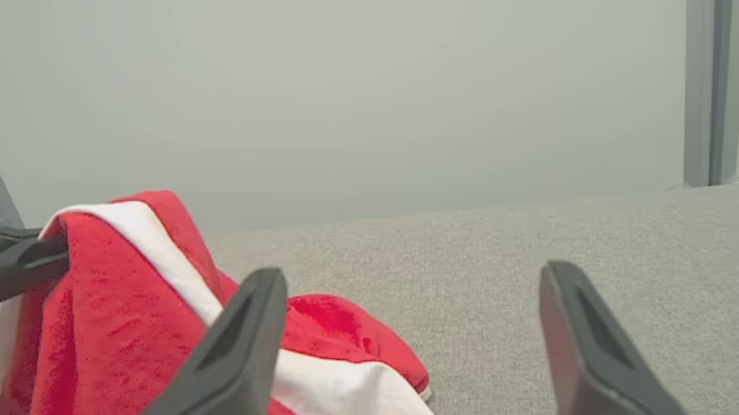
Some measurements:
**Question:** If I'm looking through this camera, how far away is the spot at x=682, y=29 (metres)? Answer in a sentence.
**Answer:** The distance between the lens and the spot at x=682, y=29 is 0.693m.

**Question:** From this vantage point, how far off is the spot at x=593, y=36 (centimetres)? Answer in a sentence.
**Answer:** From the viewpoint of this photo, the spot at x=593, y=36 is 71.3cm away.

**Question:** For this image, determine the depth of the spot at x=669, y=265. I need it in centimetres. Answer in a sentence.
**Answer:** Along the camera's viewing axis, the spot at x=669, y=265 is 36.9cm out.

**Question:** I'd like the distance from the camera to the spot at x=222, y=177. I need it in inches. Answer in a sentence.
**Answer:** From the lens, the spot at x=222, y=177 is about 34.3in away.

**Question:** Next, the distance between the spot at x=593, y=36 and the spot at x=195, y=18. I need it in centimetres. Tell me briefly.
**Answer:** Straight-line distance, the spot at x=593, y=36 to the spot at x=195, y=18: 47.4cm.

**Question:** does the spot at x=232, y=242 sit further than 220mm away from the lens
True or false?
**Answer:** True.

